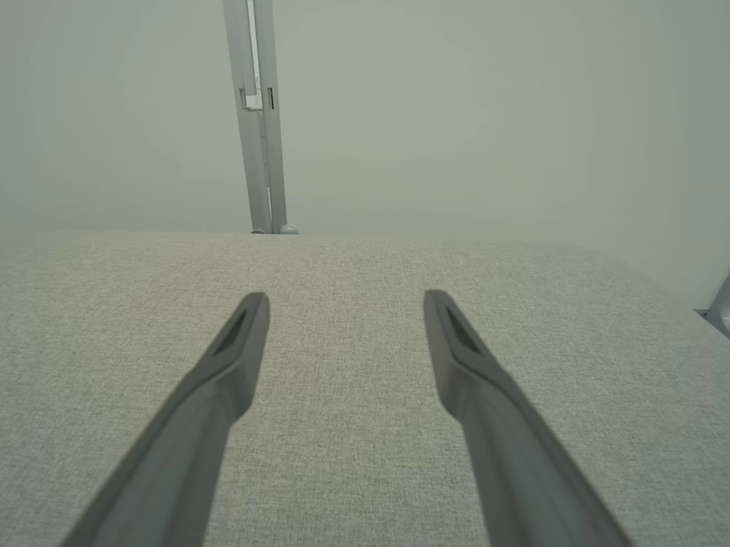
Operator: Estimate the camera's range to point [281, 418].
(1) 34.4 cm (2) 51.5 cm (3) 23.0 cm
Robot: (3)
Operator: Is point [227, 135] at less than 200 cm from the camera?
(1) No (2) Yes
Robot: (2)
Operator: I'd like the distance from the camera to point [89, 359].
(1) 25.7 cm (2) 36.5 cm (3) 51.9 cm (4) 18.1 cm
Robot: (1)
Operator: Determine whether point [239, 87] is positioned farther from the camera than point [400, 399].
(1) No (2) Yes
Robot: (2)
Operator: dist point [534, 290] to point [239, 87]?
(1) 39.1 cm (2) 26.6 cm (3) 57.6 cm
Robot: (3)
